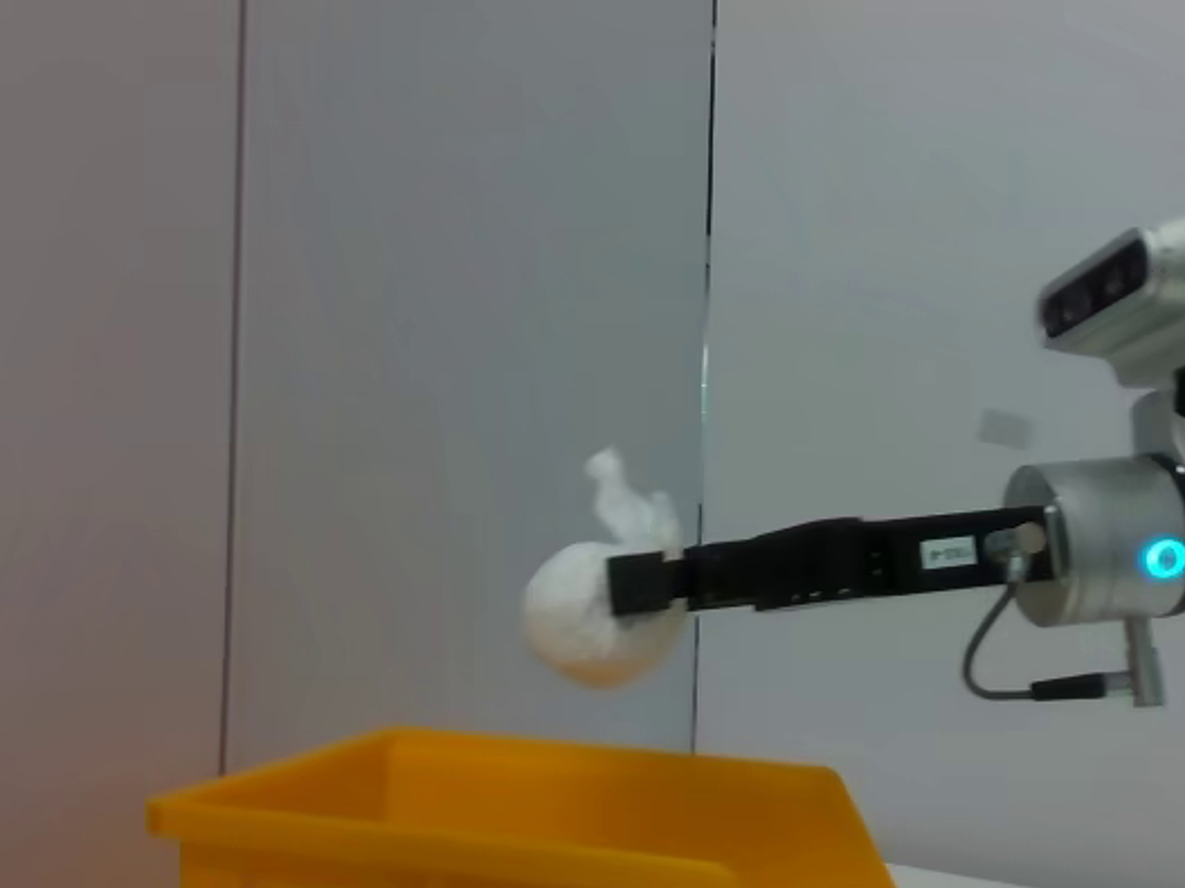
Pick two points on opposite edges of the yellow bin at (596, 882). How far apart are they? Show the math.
Physical span ≈ 23.2 cm
Edges: (183, 874), (887, 874)
Apparent span = 887 - 183 = 704 px
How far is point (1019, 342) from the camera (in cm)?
82.8
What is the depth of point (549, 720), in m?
0.755
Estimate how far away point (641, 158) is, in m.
0.829
